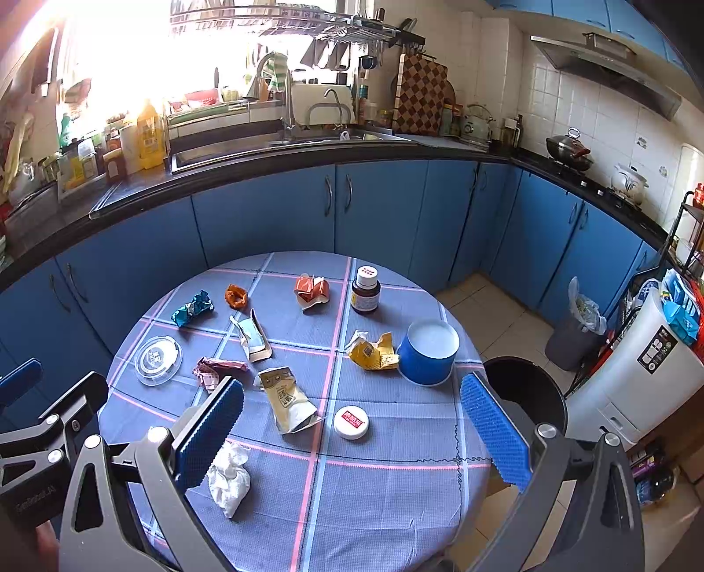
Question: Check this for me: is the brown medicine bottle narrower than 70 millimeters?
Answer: yep

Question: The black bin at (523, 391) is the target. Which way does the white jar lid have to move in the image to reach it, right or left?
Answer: right

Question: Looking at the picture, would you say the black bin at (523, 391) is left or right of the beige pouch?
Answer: right

